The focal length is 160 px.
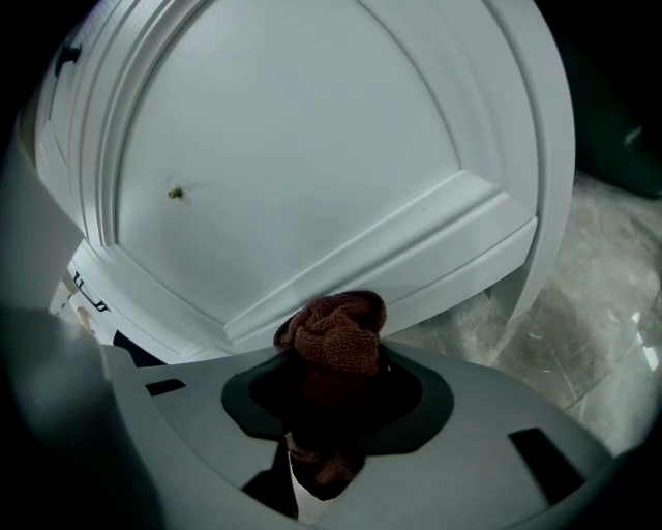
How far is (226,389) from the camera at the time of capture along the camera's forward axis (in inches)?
1.74

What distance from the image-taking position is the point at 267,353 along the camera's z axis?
0.076 meters

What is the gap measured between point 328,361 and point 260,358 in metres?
0.036

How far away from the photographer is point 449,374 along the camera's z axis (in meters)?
0.055

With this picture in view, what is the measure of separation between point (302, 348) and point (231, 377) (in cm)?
4.0

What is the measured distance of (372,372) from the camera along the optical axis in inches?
2.83

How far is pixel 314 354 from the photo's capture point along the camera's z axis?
78 millimetres

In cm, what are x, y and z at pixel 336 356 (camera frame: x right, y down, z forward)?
(0.1, 4.9, 7.5)

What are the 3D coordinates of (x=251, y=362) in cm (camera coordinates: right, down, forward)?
(-4.1, 5.0, 6.5)

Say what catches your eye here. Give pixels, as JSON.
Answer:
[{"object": "crumpled brown cloth", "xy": [336, 329]}]

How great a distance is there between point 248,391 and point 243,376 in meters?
0.010

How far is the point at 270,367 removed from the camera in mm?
64

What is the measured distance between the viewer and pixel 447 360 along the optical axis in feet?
0.214

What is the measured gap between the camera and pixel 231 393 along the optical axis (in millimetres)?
43
